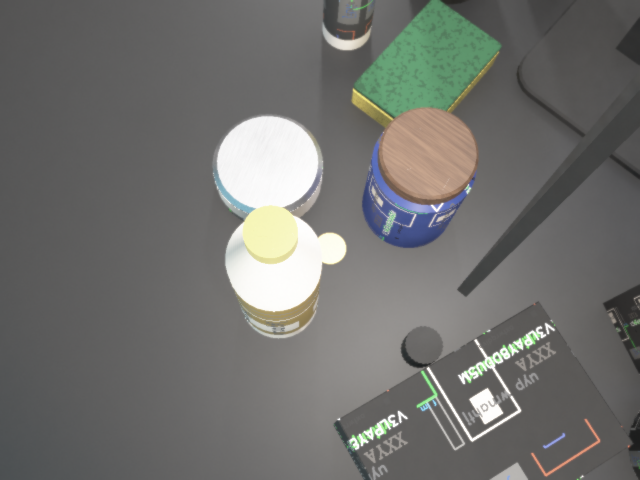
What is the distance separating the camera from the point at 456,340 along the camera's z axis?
548 mm

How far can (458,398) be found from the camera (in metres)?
0.468

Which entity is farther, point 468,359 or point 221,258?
point 221,258

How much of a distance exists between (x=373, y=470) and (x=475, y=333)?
0.149 meters

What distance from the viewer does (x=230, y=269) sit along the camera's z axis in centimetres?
43.0

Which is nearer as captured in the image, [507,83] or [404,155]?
[404,155]

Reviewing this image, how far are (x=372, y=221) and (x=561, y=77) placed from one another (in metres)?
0.212

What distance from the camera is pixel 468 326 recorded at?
552 millimetres

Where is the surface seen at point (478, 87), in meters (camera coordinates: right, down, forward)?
(0.135, -0.130, 0.612)

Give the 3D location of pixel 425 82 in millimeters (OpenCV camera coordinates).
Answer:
(85, -127, 579)

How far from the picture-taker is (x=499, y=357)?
0.477 meters

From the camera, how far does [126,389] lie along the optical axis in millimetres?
531

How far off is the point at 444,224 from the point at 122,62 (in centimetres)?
30.6

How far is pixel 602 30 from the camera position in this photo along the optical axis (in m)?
0.620

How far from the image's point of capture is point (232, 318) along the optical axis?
549 mm

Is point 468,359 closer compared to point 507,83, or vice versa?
point 468,359

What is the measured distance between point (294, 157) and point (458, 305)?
17.1 cm
